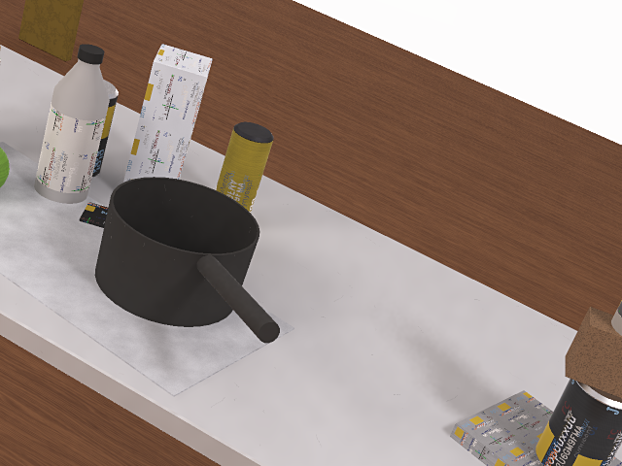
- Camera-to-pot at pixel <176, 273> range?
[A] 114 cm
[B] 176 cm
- A
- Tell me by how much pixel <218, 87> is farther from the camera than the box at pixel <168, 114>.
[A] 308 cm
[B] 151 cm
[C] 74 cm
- A
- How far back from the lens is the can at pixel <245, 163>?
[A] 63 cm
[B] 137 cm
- B
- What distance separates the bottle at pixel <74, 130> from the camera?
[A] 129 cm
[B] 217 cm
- A
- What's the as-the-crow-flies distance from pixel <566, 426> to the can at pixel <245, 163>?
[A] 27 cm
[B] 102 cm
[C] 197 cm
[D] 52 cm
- D
